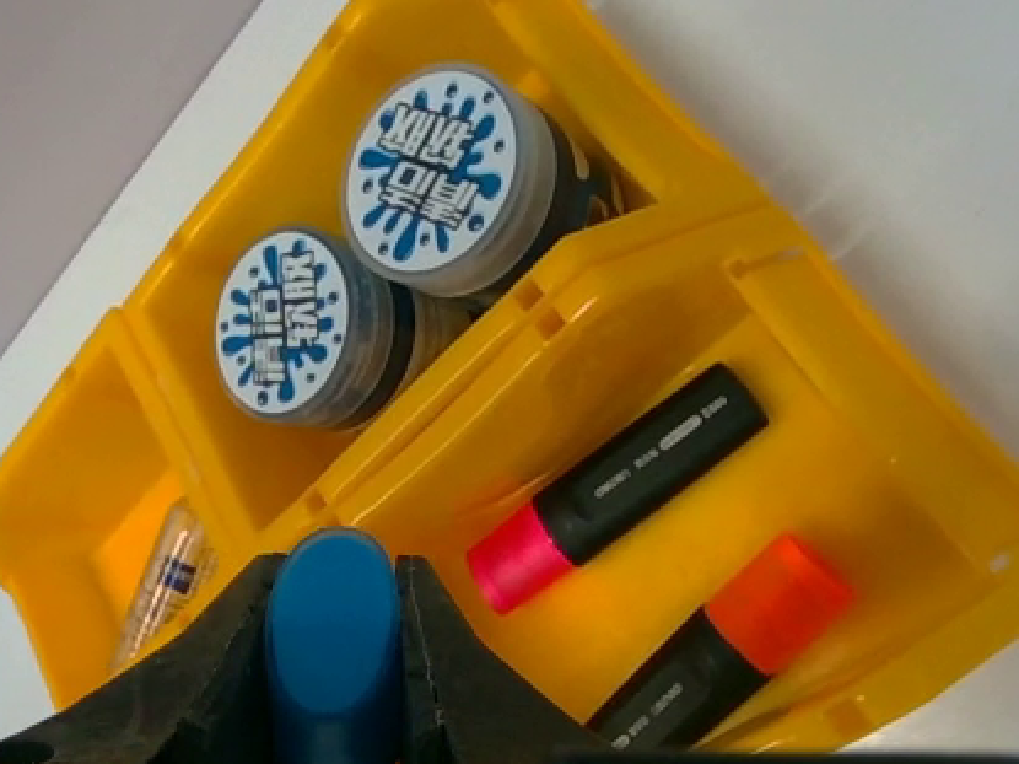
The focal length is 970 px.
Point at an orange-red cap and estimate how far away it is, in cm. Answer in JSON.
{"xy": [789, 595], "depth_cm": 25.9}
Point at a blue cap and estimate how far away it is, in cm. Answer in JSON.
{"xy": [337, 595], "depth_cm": 11.3}
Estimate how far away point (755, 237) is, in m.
0.249
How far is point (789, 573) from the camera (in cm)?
25.9
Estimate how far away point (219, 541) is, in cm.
30.8
